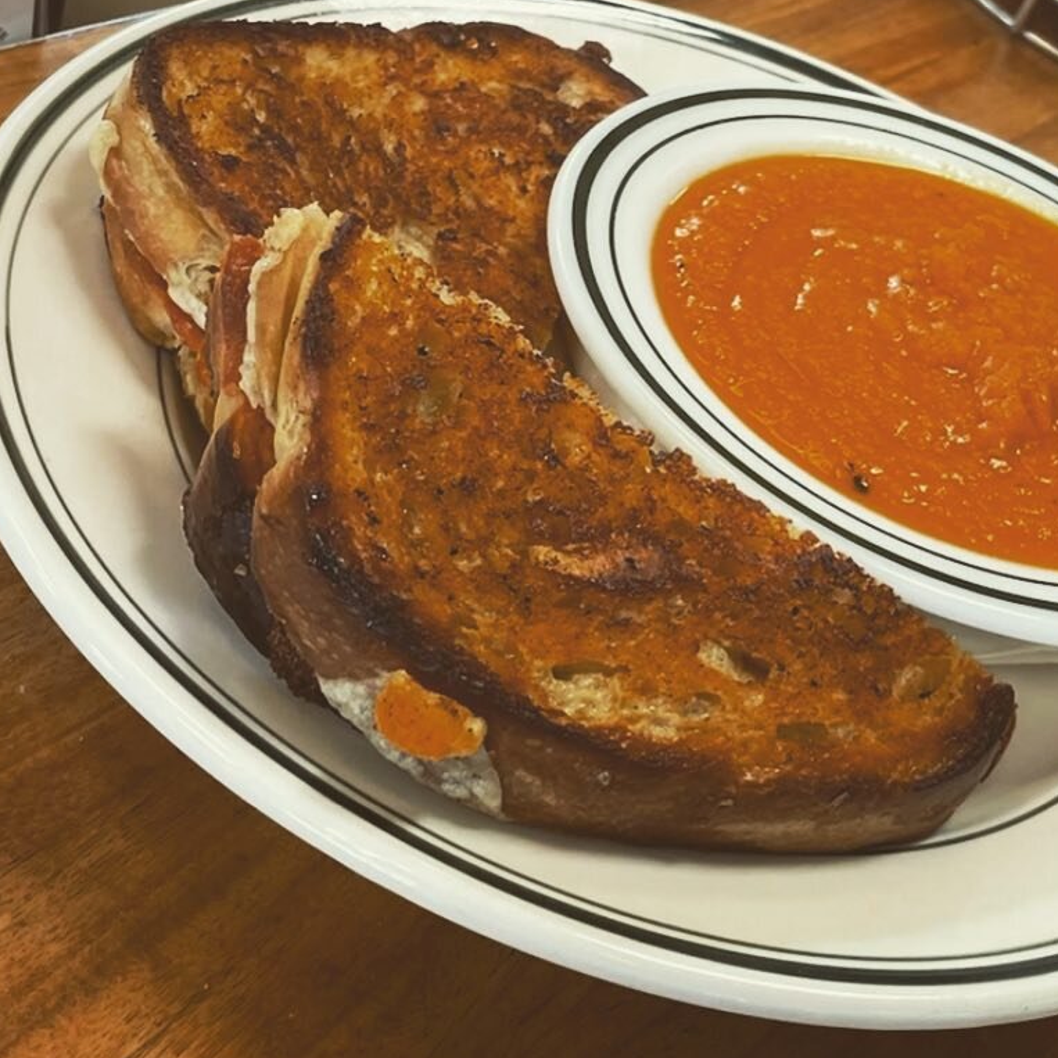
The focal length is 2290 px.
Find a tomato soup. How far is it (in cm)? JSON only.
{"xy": [953, 363], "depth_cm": 46.4}
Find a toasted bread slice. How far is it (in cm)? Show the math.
Pixel: (570, 587)
Edges: (253, 366), (932, 827)
Size in pixels = sqrt((932 - 253)^2 + (827 - 366)^2) = 821 px
Physical size ≈ 14.2 cm
Distance from the camera = focal length * physical size / size in pixels = 2290 * 14.2 / 821 = 39.6 cm
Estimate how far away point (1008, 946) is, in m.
0.384
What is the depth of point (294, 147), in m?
0.460
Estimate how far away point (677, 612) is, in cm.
40.4
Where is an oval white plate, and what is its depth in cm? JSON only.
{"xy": [770, 936], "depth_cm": 37.1}
